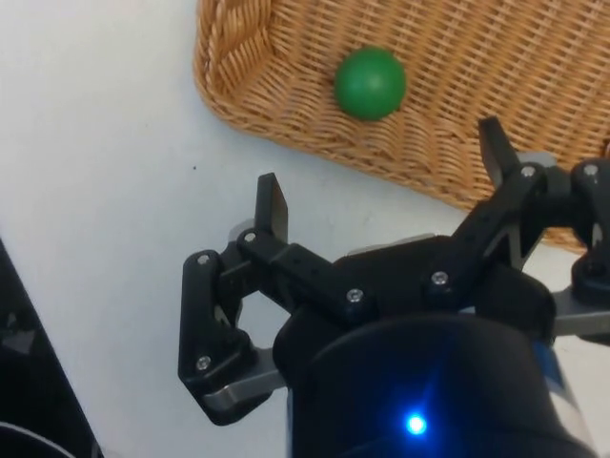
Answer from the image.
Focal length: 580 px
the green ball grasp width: 1.7 in
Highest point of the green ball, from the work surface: 1.8 in
